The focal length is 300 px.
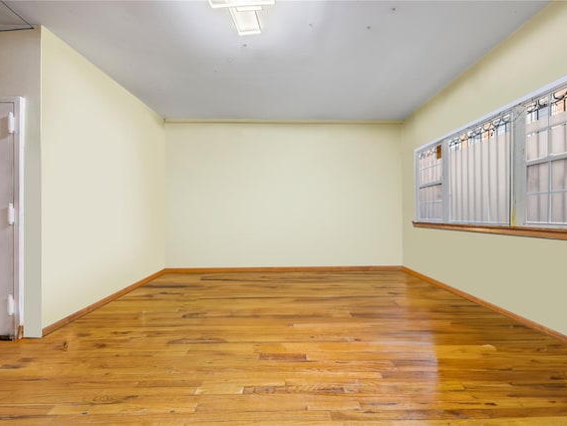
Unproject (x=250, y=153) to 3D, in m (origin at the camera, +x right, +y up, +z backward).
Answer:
(-0.59, 1.07, -5.46)

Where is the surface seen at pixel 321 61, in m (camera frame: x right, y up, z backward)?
(0.41, 1.62, -3.23)

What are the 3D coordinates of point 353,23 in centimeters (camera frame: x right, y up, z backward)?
(60, 163, -259)

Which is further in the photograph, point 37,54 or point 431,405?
point 37,54

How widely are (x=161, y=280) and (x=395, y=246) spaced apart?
405 centimetres

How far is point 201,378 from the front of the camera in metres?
1.90

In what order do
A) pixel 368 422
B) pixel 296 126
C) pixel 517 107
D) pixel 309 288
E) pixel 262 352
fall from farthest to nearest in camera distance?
pixel 296 126 → pixel 309 288 → pixel 517 107 → pixel 262 352 → pixel 368 422

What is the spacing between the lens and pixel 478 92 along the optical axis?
10.8 feet

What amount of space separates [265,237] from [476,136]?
11.6ft

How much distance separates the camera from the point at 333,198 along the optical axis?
547 cm

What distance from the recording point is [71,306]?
9.85 ft

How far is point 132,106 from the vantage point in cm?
428

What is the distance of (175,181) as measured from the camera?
17.9ft

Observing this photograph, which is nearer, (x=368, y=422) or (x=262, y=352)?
(x=368, y=422)

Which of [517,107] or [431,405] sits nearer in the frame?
[431,405]

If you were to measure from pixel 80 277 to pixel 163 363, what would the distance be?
5.52 feet

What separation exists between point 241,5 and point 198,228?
391cm

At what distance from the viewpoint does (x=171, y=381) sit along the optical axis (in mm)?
1866

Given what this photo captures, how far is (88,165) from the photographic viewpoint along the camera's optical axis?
332 cm

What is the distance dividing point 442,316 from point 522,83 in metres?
2.32

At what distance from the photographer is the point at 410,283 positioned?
14.5 feet

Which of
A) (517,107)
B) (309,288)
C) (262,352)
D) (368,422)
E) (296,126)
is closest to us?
(368,422)

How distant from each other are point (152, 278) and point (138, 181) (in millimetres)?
1596
